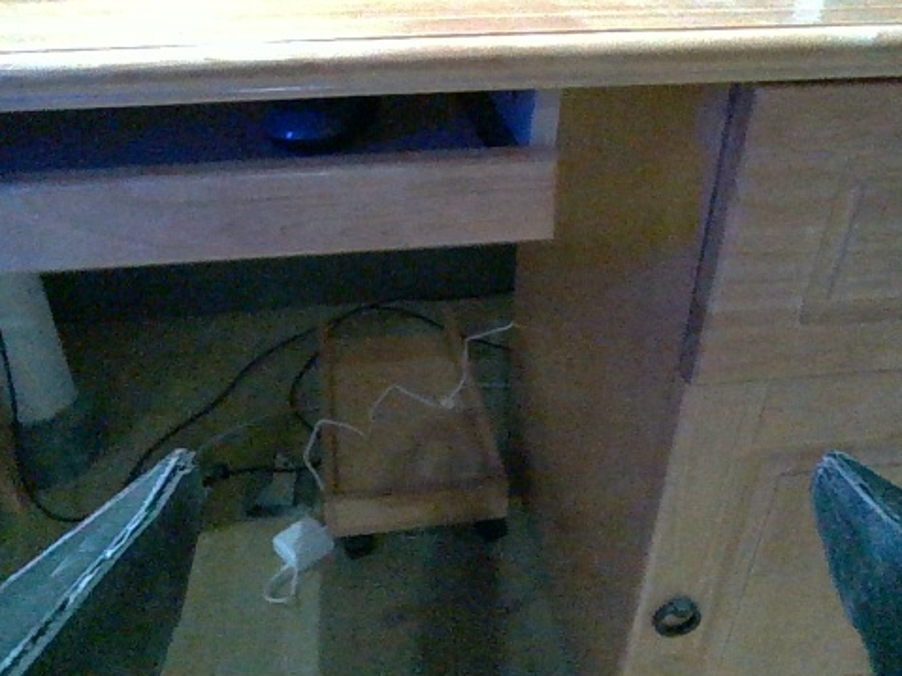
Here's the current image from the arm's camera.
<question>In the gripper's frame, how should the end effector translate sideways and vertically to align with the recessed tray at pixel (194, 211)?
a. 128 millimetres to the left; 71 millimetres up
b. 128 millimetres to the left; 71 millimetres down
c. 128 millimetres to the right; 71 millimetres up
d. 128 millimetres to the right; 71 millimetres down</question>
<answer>b</answer>
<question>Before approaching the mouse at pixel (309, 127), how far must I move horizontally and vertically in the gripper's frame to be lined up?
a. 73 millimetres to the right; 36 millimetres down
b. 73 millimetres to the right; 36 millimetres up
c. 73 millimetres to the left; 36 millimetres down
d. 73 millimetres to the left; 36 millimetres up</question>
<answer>c</answer>
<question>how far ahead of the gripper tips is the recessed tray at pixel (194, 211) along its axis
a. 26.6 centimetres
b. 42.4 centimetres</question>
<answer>a</answer>
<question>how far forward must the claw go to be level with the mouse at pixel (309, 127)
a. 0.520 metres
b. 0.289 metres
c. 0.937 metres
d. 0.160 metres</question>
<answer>b</answer>
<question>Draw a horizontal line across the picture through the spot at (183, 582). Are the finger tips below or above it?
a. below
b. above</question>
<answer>b</answer>
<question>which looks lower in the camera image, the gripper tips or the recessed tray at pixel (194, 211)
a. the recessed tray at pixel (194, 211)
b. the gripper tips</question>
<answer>b</answer>
